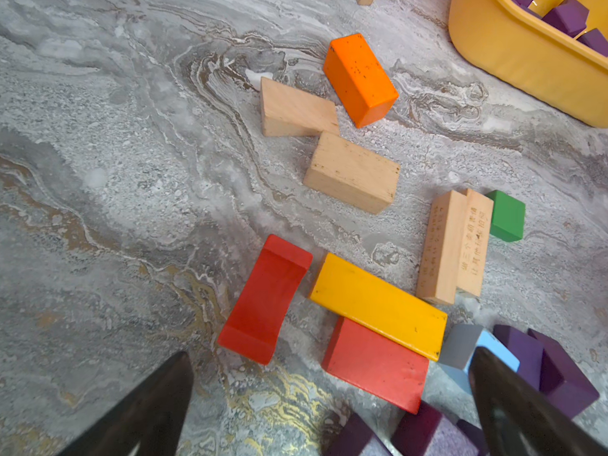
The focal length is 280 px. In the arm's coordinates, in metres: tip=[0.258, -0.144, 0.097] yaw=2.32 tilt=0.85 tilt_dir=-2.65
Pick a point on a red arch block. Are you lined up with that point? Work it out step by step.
Red arch block: at (249, 334)
Where the gripper would land, going straight down: (292, 337)
Gap right in the image ≈ -0.026 m
Gap up in the image ≈ 0.004 m
Image right, in the arm's axes = (cos(yaw), sin(yaw)) = (cos(2.32), sin(2.32)) = (-0.681, 0.732)
Image up, in the arm's axes = (-sin(yaw), cos(yaw)) = (-0.732, -0.681)
Move = gap right × image right + gap up × image up = -0.026 × (-0.681, 0.732) + 0.004 × (-0.732, -0.681) = (0.015, -0.022) m
Goal = tip + move = (0.258, -0.144) + (0.015, -0.022) = (0.273, -0.166) m
Distance to move = √(0.015² + (-0.022)²) = 0.027 m
Lined up (within 0.02 m)? 0.027 ≥ 0.02, so no
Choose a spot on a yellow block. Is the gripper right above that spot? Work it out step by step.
Yellow block: at (348, 291)
Where the gripper would land, going straight down: (292, 337)
Gap right in the image ≈ 0.032 m
Gap up in the image ≈ 0.025 m
Image right, in the arm's axes = (cos(yaw), sin(yaw)) = (cos(2.32), sin(2.32)) = (-0.681, 0.732)
Image up, in the arm's axes = (-sin(yaw), cos(yaw)) = (-0.732, -0.681)
Move = gap right × image right + gap up × image up = 0.032 × (-0.681, 0.732) + 0.025 × (-0.732, -0.681) = (-0.040, 0.006) m
Goal = tip + move = (0.258, -0.144) + (-0.040, 0.006) = (0.218, -0.138) m
Distance to move = √((-0.040)² + 0.006²) = 0.040 m
Lined up (within 0.02 m)? 0.040 ≥ 0.02, so no
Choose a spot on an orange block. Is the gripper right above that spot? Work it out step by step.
Orange block: at (353, 70)
Where the gripper would land, going straight down: (292, 337)
Gap right in the image ≈ 0.033 m
Gap up in the image ≈ 0.173 m
Image right, in the arm's axes = (cos(yaw), sin(yaw)) = (cos(2.32), sin(2.32)) = (-0.681, 0.732)
Image up, in the arm's axes = (-sin(yaw), cos(yaw)) = (-0.732, -0.681)
Move = gap right × image right + gap up × image up = 0.033 × (-0.681, 0.732) + 0.173 × (-0.732, -0.681) = (-0.149, -0.094) m
Goal = tip + move = (0.258, -0.144) + (-0.149, -0.094) = (0.109, -0.238) m
Distance to move = √((-0.149)² + (-0.094)²) = 0.176 m
Lined up (within 0.02 m)? 0.176 ≥ 0.02, so no
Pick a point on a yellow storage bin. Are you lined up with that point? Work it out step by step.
Yellow storage bin: at (605, 91)
Where the gripper would land, going straight down: (292, 337)
Gap right in the image ≈ 0.273 m
Gap up in the image ≈ 0.192 m
Image right, in the arm's axes = (cos(yaw), sin(yaw)) = (cos(2.32), sin(2.32)) = (-0.681, 0.732)
Image up, in the arm's axes = (-sin(yaw), cos(yaw)) = (-0.732, -0.681)
Move = gap right × image right + gap up × image up = 0.273 × (-0.681, 0.732) + 0.192 × (-0.732, -0.681) = (-0.326, 0.069) m
Goal = tip + move = (0.258, -0.144) + (-0.326, 0.069) = (-0.068, -0.075) m
Distance to move = √((-0.326)² + 0.069²) = 0.333 m
Lined up (within 0.02 m)? 0.333 ≥ 0.02, so no
